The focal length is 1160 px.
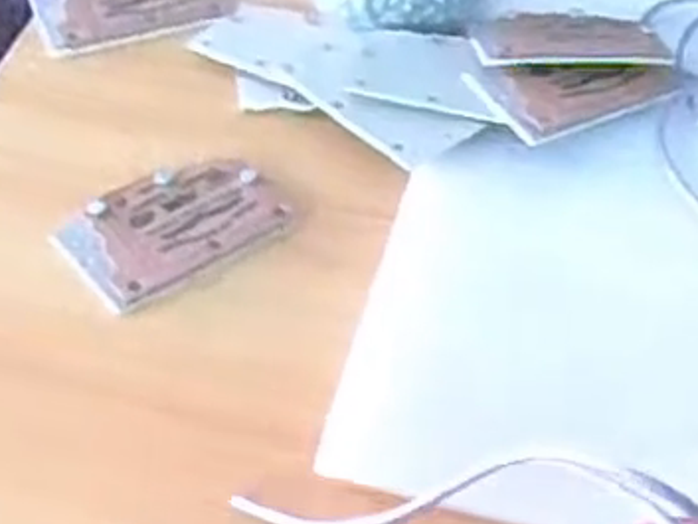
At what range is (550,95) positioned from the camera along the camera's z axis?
503 mm

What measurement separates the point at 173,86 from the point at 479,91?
0.446 feet

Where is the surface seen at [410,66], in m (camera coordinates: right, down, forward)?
(0.027, -0.084, 0.519)

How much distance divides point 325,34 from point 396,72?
47mm

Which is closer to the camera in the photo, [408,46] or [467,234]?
[467,234]

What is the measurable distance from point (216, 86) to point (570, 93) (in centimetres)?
15.6

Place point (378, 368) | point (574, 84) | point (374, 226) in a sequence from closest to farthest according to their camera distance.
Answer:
point (378, 368)
point (374, 226)
point (574, 84)

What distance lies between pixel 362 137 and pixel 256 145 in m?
0.047

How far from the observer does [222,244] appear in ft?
1.542

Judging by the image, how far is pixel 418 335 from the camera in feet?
1.386

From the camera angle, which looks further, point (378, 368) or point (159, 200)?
point (159, 200)

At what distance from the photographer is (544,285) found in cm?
44.2

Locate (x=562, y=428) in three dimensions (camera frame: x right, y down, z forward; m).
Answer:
(0.076, 0.059, 0.406)

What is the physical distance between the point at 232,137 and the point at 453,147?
0.097 m

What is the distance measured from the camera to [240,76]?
1.731ft

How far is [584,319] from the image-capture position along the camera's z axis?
1.422ft

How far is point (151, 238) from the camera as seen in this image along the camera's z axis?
46.9 cm

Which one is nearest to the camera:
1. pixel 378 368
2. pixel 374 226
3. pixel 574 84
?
pixel 378 368

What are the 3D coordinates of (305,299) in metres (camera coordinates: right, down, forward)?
(-0.016, 0.014, 0.439)

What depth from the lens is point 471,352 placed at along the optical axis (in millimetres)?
421

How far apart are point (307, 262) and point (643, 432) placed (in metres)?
0.145

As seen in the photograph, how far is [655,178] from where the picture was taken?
18.89 inches

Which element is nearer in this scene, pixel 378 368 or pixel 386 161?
pixel 378 368
